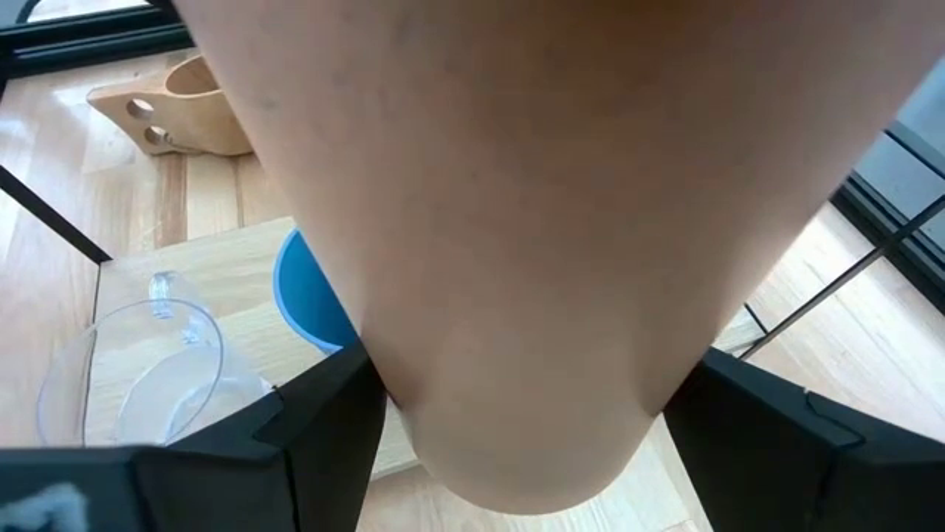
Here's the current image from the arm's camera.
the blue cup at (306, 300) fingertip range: 13.4 cm
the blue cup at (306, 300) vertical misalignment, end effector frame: 3.2 cm down
